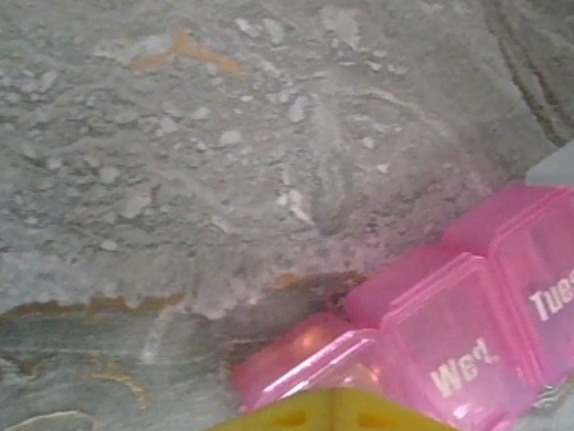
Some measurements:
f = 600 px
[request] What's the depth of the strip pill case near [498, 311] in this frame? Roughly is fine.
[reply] 0.12 m from the camera.
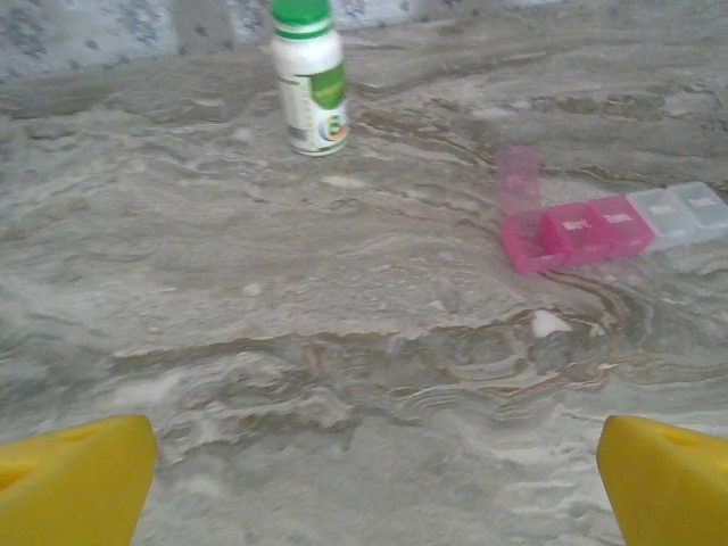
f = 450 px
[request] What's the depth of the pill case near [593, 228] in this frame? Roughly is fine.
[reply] 0.27 m from the camera.
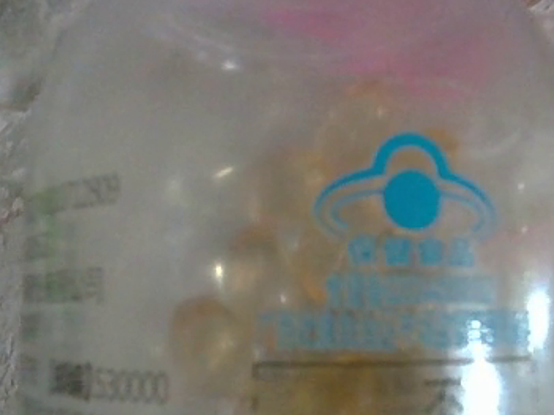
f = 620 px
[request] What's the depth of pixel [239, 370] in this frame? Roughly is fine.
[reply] 0.05 m from the camera.
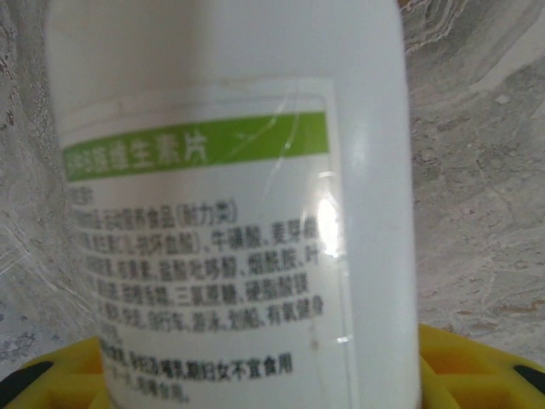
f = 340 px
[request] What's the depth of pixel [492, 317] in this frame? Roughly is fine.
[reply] 0.13 m from the camera.
